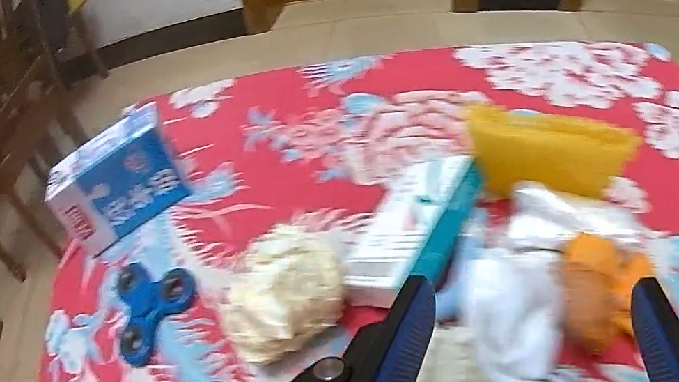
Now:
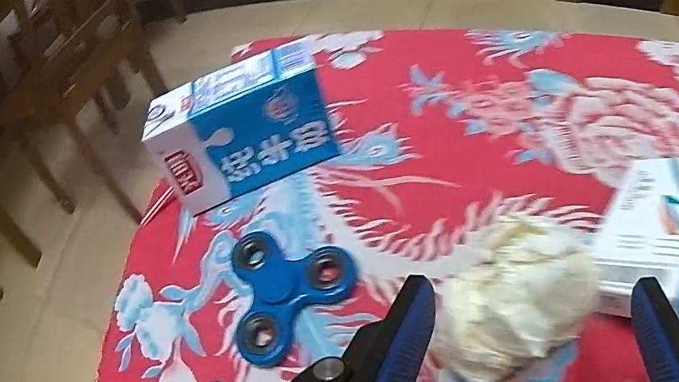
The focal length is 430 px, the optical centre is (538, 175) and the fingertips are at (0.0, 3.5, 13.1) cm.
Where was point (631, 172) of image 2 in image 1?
[404, 177]
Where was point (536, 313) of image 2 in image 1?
[275, 303]
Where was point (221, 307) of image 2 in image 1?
[112, 325]
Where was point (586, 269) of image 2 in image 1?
[317, 265]
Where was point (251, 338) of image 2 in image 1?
[128, 345]
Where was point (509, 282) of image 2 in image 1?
[254, 280]
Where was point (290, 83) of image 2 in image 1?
[139, 141]
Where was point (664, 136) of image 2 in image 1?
[458, 138]
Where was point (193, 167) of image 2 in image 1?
[86, 217]
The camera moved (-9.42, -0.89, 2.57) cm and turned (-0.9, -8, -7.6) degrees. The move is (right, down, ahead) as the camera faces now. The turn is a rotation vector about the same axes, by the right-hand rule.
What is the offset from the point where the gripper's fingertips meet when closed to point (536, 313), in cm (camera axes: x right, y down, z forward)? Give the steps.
Same point in image 1: (275, 303)
Lens distortion: too large to triangulate
Depth ≈ 14.0 cm
Right of the camera ≈ -0.1 cm
Down from the camera ≈ 4.7 cm
Offset = (right, down, depth) − fingertips = (-0.1, 4.7, 14.0) − (0.0, 3.5, 13.1) = (-0.1, 1.2, 0.9) cm
Between the fingers? maybe
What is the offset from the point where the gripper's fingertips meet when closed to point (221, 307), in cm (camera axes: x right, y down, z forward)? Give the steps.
Same point in image 1: (112, 325)
Lens distortion: too large to triangulate
Depth ≈ 16.3 cm
Right of the camera ≈ -15.8 cm
Down from the camera ≈ 6.6 cm
Offset = (right, down, depth) − fingertips = (-15.8, 6.6, 16.3) − (0.0, 3.5, 13.1) = (-15.8, 3.1, 3.2) cm
Between the fingers? no
